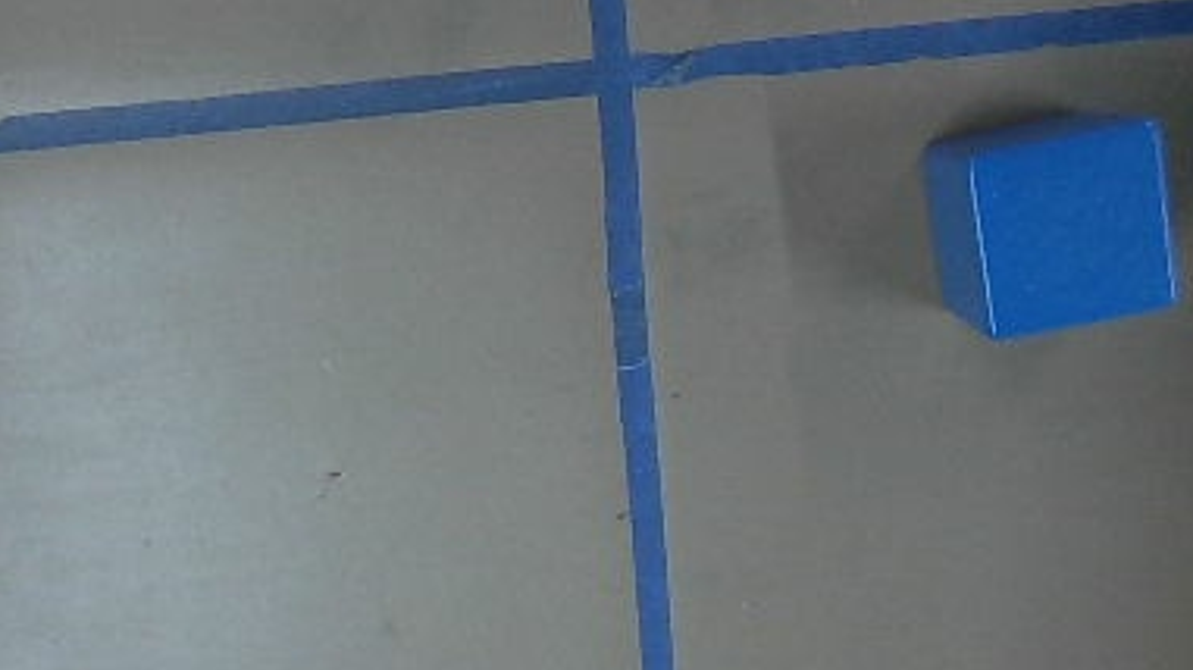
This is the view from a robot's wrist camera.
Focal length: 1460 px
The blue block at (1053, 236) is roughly 6 cm across.
